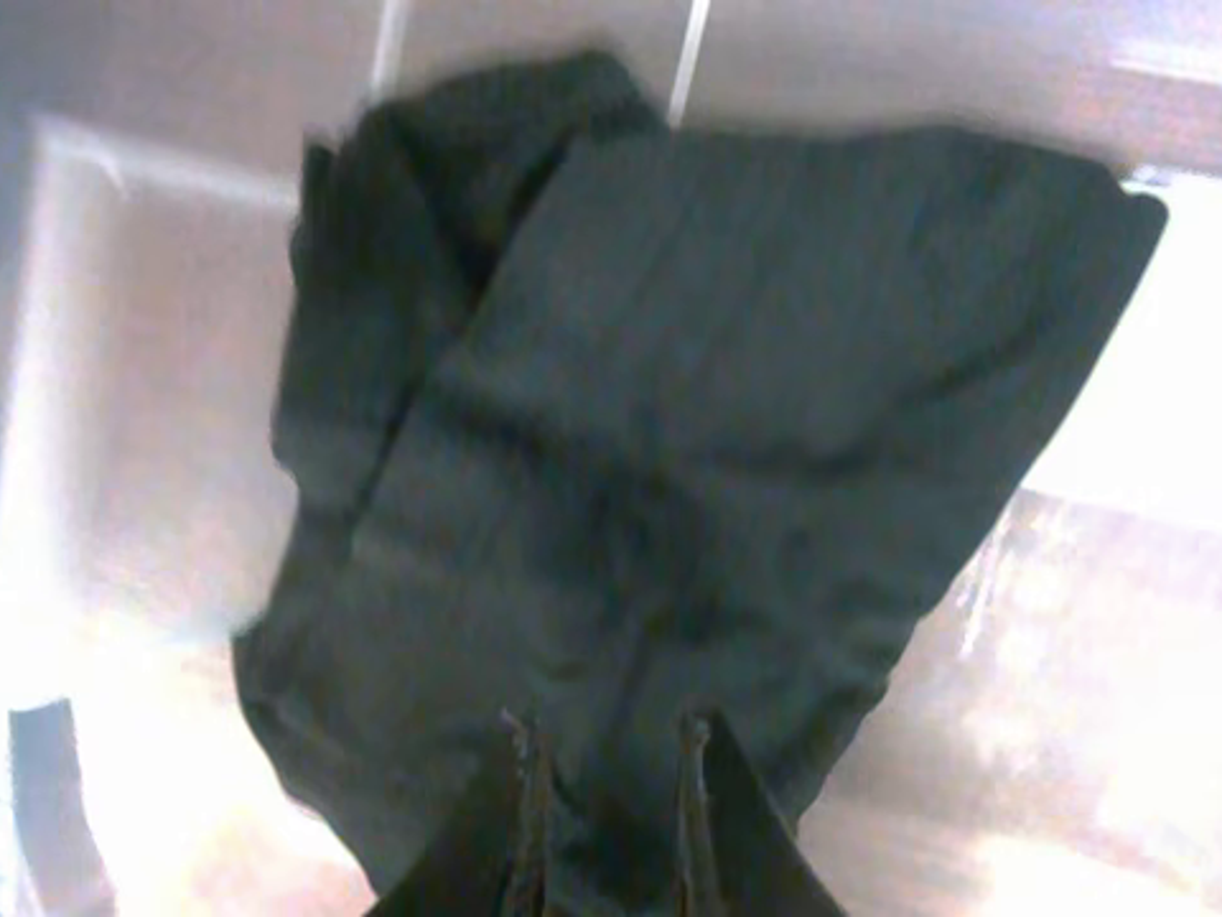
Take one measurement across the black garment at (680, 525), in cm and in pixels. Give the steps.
True size: about 16.4 cm
Opposite edges: (276, 439), (948, 583)
Size in the image = sqrt((948 - 276)^2 + (583 - 439)^2) = 687 px
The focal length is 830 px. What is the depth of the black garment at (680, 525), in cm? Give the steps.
Distance = focal length * true size / size in the image = 830 * 16.4 / 687 = 19.8 cm
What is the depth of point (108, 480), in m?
0.235
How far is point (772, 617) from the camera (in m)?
0.192
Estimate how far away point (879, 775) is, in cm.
21.1
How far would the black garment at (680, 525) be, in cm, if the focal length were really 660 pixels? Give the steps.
Distance = focal length * true size / size in the image = 660 * 16.4 / 687 = 15.8 cm
